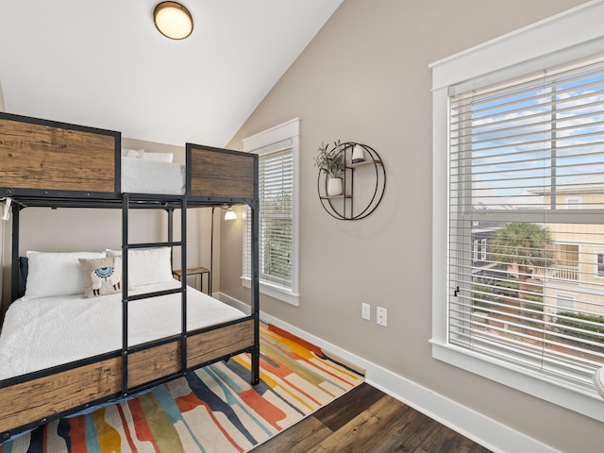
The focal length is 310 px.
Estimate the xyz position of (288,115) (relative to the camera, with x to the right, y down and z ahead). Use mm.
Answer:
(-133, -1080, 3033)

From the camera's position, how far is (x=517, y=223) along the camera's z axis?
162 cm

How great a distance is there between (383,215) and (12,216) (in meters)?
3.25

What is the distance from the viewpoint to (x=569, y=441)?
1.43 meters

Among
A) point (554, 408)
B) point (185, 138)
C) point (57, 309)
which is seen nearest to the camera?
point (554, 408)

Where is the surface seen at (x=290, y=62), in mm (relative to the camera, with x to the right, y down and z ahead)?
(-113, -1565, 2977)

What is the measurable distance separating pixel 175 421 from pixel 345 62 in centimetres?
274

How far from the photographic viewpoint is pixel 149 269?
9.91 ft

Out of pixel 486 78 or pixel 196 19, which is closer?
pixel 486 78

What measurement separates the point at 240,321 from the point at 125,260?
85 centimetres

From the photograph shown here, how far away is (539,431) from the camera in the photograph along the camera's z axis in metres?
1.52

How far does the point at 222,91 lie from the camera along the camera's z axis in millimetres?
3139

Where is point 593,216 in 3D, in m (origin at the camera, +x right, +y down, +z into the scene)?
(1.30, -0.04, 1.39)

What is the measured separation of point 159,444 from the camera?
5.43 feet

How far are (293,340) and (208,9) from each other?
2832 mm

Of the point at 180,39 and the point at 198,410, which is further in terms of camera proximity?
the point at 180,39

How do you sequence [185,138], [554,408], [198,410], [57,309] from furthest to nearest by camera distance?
[185,138] > [57,309] > [198,410] > [554,408]

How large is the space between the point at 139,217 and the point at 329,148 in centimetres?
240

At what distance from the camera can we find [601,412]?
1341 mm

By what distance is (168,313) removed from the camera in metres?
2.23

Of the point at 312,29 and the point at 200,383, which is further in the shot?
the point at 312,29

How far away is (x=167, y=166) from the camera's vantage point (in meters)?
1.81

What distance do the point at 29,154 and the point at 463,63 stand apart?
7.40ft
